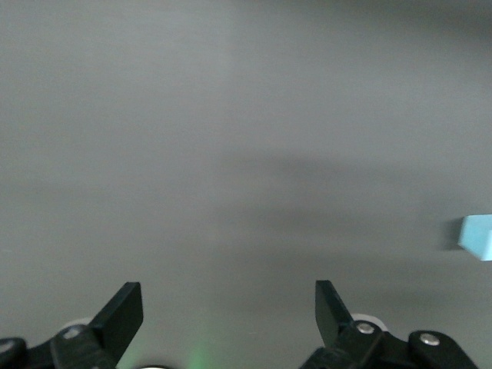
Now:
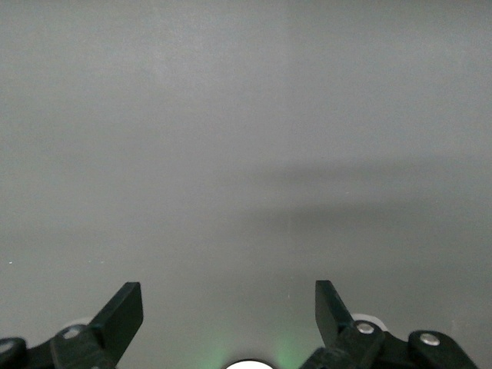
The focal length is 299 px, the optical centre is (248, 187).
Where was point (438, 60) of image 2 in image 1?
[378, 97]
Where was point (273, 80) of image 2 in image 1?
[209, 89]
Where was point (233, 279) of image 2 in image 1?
[149, 284]
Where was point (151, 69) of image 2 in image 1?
[79, 55]
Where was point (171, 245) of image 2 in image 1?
[86, 242]
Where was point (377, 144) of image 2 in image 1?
[309, 171]
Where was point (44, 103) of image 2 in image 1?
out of view
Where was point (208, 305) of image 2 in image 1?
hidden
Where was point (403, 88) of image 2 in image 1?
[342, 119]
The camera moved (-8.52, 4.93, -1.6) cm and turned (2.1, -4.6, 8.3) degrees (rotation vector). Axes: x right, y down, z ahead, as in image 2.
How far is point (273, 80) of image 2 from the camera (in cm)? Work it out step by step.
In image 1: (209, 89)
Lens distortion: small
With the camera's turn undone = (209, 89) rotated by (-2.1, 4.6, -8.3) degrees = (221, 107)
Disparity in x = 221 - 273 = -52 px
Pixels from centre = 221 - 248 = -27 px
Depth = (focal length * move right - pixels from centre * move ahead) / disparity = (299 * (-8.52) - (-27) * (-1.6)) / (-52) = (-2547.48 - 43.2) / (-52) = -2590.68 / (-52) = 49.8 cm
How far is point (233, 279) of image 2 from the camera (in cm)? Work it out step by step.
In image 1: (149, 284)
Lens distortion: small
With the camera's turn undone = (149, 284) rotated by (-2.1, 4.6, -8.3) degrees = (189, 306)
Disparity in x = 189 - 233 = -44 px
Pixels from centre = 189 - 248 = -59 px
Depth = (focal length * move right - pixels from centre * move ahead) / disparity = (299 * (-8.52) - (-59) * (-1.6)) / (-44) = (-2547.48 - 94.4) / (-44) = -2641.88 / (-44) = 60.0 cm
